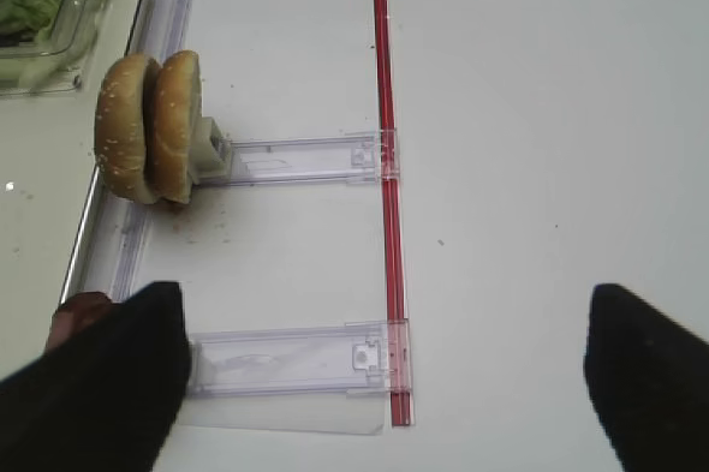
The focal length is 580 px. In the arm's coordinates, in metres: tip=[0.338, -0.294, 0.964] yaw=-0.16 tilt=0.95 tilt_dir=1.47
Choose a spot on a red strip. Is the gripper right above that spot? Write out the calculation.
Red strip: at (393, 258)
Where the gripper would land: (417, 457)
Offset right in the picture ≈ -0.011 m
Offset up in the picture ≈ 0.110 m
Picture right, in the arm's axes = (cos(yaw), sin(yaw)) = (cos(-0.16), sin(-0.16)) = (0.987, -0.159)
Picture up, in the arm's axes = (-sin(yaw), cos(yaw)) = (0.159, 0.987)
Move = offset right × picture right + offset up × picture up = -0.011 × (0.987, -0.159) + 0.110 × (0.159, 0.987) = (0.007, 0.110) m
Target = tip + move = (0.338, -0.294) + (0.007, 0.110) = (0.345, -0.184) m
Distance to move = √(0.007² + 0.110²) = 0.110 m
Lined up (within 0.02 m)? 0.110 ≥ 0.02, so no
